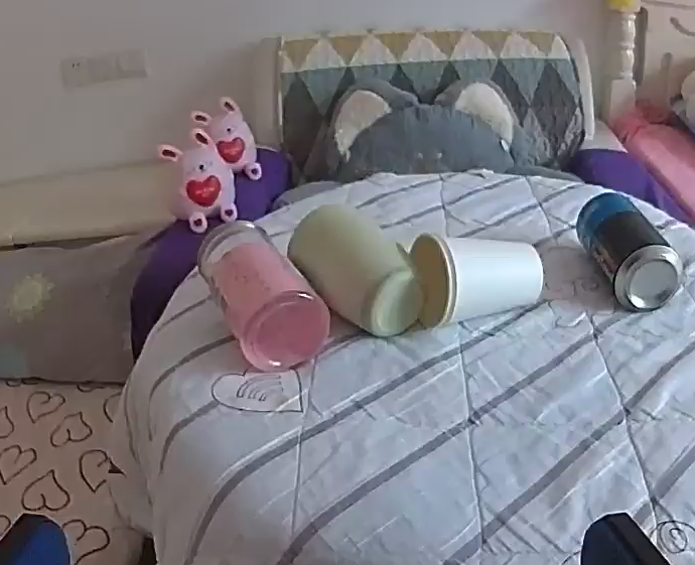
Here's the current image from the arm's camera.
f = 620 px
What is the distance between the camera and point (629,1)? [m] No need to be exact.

The depth is 1.24 meters.

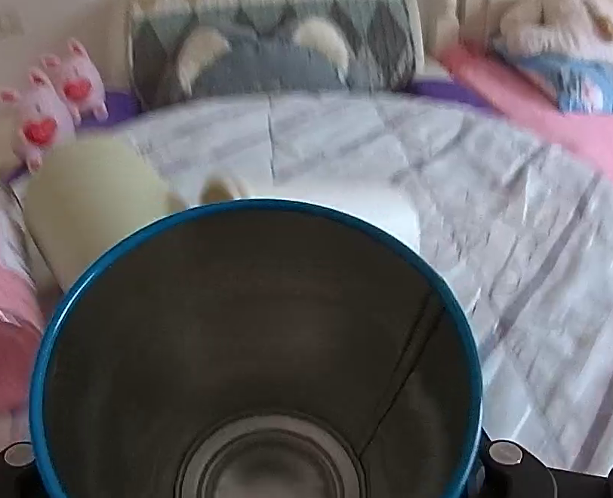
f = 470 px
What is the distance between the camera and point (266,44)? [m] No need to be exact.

The depth is 0.89 meters.

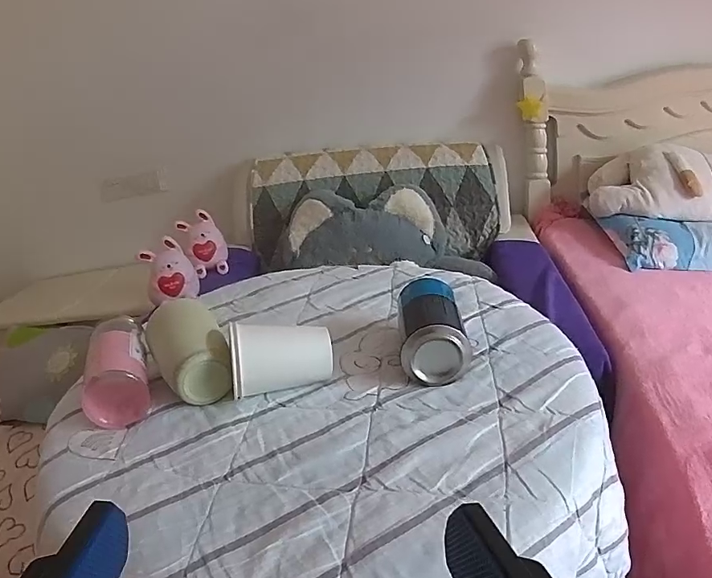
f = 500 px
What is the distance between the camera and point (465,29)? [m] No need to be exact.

The depth is 1.27 meters.

